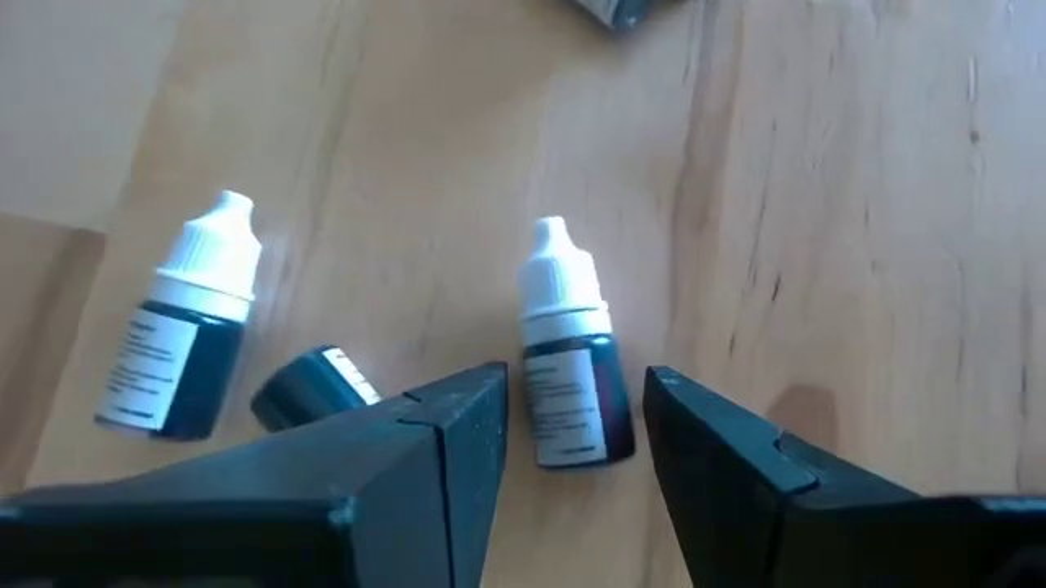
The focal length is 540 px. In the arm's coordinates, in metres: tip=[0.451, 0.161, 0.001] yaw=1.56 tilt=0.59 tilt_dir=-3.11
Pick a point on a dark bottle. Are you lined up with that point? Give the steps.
Dark bottle: pixel (567, 363)
Where the gripper would land: (584, 388)
Offset right in the picture ~ -0.004 m
Offset up in the picture ~ 0.003 m
Picture right, in the arm's axes = (cos(yaw), sin(yaw)) = (cos(1.56), sin(1.56)) = (0.011, 1.000)
Picture up, in the arm's axes = (-sin(yaw), cos(yaw)) = (-1.000, 0.011)
Move = offset right * picture right + offset up * picture up = -0.004 * (0.011, 1.000) + 0.003 * (-1.000, 0.011) = (-0.003, -0.004) m
New position = tip + move = (0.451, 0.161) + (-0.003, -0.004) = (0.448, 0.157) m
Length of the move = sqrt((-0.003)**2 + (-0.004)**2) = 0.005 m
Lined up (within 0.02 m)? 0.005 < 0.02, so yes
